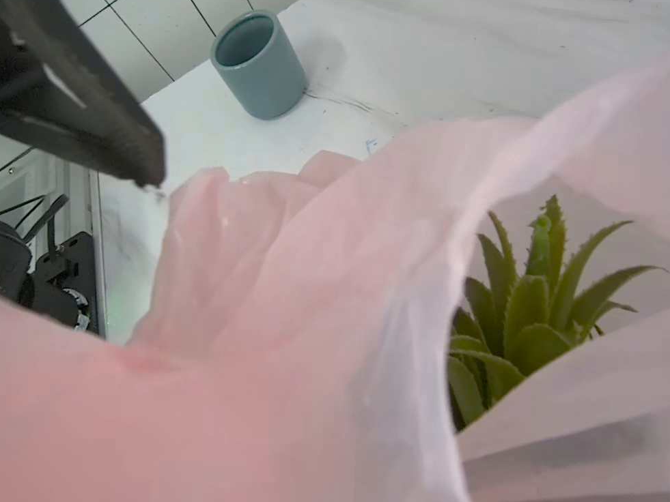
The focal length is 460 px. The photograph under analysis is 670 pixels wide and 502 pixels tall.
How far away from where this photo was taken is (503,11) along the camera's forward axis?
426 mm

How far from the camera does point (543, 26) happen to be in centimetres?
40.5

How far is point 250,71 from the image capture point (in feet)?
1.364

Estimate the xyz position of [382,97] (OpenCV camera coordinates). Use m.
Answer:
(0.044, -0.138, 0.432)

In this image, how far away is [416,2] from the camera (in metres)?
0.471

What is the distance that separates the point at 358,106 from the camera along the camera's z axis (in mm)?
437

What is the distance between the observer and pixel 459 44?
0.428 metres

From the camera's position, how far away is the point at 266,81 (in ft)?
1.407

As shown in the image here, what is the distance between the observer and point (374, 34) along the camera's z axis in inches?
18.57

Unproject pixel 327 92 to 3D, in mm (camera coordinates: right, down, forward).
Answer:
(-9, -153, 459)

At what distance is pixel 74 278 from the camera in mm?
450

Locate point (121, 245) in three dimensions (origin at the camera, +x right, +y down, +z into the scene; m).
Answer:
(-0.224, -0.006, 0.470)
